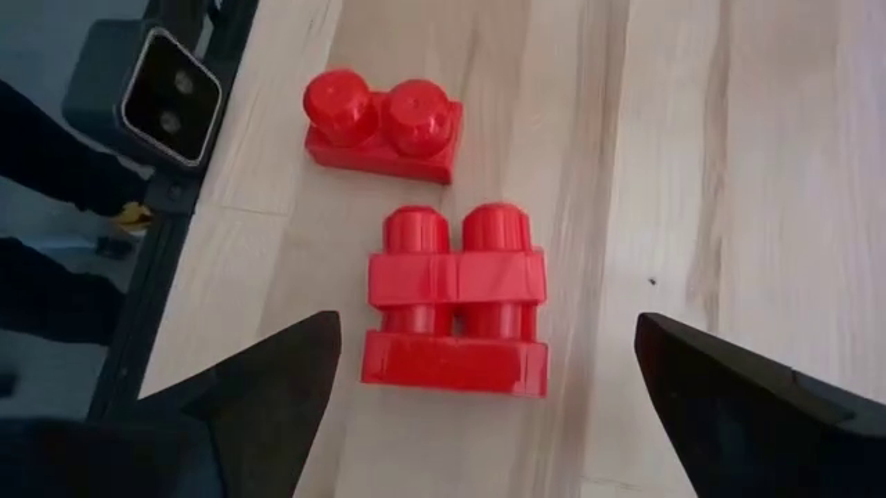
What tool-frame translation puts the tip on the small two-stud brick at pixel (381, 125) (centimetres)? Positive means right and up and forward.
Answer:
[-3.7, 4.0, 8.8]
